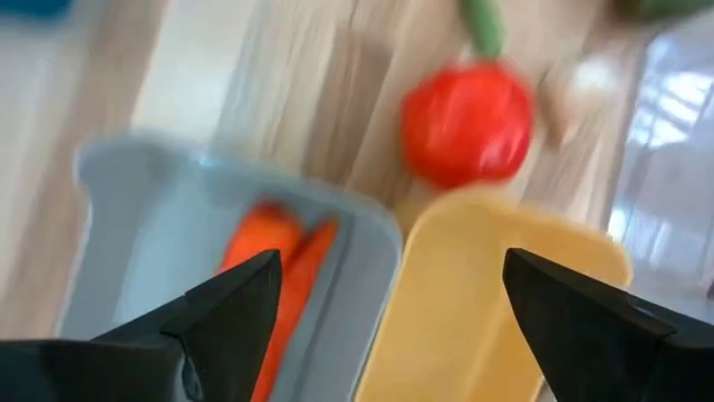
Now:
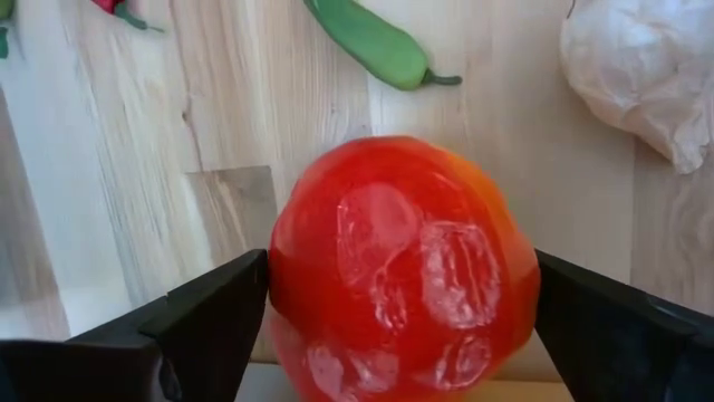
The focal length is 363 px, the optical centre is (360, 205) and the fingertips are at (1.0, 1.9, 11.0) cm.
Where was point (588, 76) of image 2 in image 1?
[562, 91]
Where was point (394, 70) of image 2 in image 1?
[488, 41]
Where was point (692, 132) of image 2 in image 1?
[575, 129]
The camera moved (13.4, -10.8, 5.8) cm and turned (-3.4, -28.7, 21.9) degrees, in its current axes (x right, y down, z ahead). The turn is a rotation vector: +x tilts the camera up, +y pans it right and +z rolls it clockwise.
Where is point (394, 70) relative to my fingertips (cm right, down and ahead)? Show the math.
Same point in image 1: (488, 41)
Lens distortion: small
With the camera's turn undone = (488, 41) rotated by (3.4, 28.7, -21.9) degrees = (648, -140)
Parallax in x = 648 - 394 = 254 px
Pixels from centre = 648 - 360 = 288 px
Depth = (focal length * move right - pixels from centre * move ahead) / parallax = (363 * 13.4 - 288 * 5.8) / 254 = (4864.2 - 1670.4) / 254 = 3193.8 / 254 = 12.6 cm
Right of the camera = (x - centre x) * depth / focal length = (394 - 360) * 12.6 / 363 = 1.2 cm
Down from the camera = (y - centre y) * depth / focal length = (70 - 205) * 12.6 / 363 = -4.7 cm
From the fingertips = (right, down, depth) - fingertips = (1.2, -4.7, 12.6) - (1.0, 1.9, 11.0) = (0.2, -6.6, 1.6) cm
Between the fingers? no
